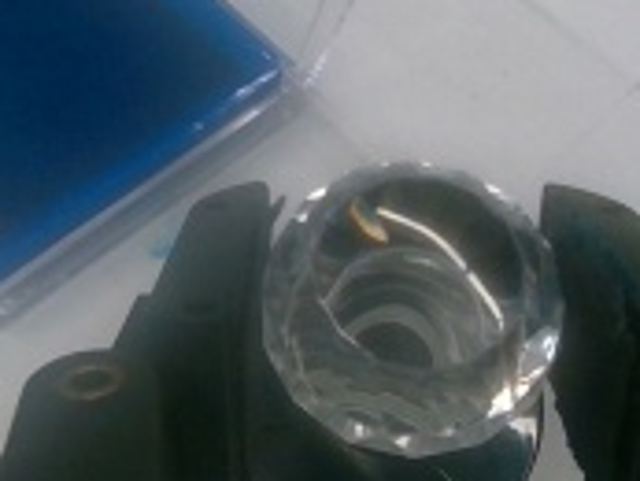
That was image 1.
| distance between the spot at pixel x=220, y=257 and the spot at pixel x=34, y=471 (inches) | 1.3 |
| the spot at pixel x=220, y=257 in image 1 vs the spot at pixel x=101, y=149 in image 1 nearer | spot at pixel x=220, y=257 in image 1 |
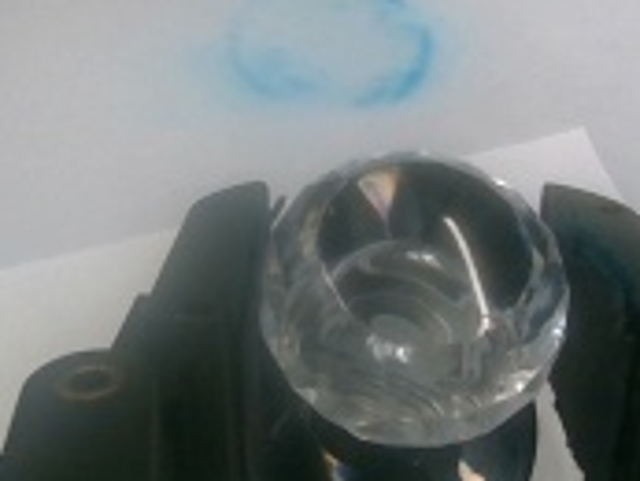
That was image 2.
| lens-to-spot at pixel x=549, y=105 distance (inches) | 7.2 |
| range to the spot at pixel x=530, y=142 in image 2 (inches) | 7.0 |
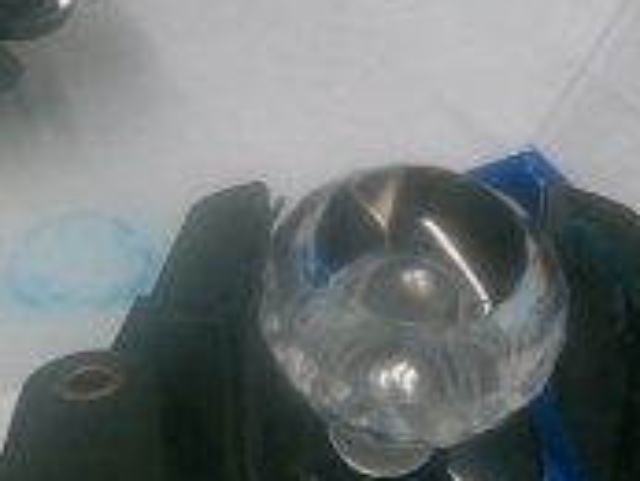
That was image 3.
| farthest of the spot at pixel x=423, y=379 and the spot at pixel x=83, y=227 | spot at pixel x=83, y=227 |
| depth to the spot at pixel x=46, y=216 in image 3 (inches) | 11.5 |
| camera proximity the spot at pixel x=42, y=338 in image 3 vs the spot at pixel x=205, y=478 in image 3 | spot at pixel x=205, y=478 in image 3 |
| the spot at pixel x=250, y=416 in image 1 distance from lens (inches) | 3.6 |
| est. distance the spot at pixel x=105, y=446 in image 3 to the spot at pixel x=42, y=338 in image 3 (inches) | 8.0 |
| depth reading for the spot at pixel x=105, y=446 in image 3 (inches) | 2.6 |
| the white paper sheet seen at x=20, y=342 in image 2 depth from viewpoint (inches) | 6.0 |
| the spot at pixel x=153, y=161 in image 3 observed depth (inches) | 12.4 |
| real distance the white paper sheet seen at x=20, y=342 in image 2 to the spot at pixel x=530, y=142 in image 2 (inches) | 4.5 |
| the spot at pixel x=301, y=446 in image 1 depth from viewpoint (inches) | 4.5 |
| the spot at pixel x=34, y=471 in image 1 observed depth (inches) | 2.5 |
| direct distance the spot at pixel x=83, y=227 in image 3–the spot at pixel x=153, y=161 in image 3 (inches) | 1.6 |
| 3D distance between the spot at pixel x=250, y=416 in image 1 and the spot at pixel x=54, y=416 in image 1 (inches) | 1.0 |
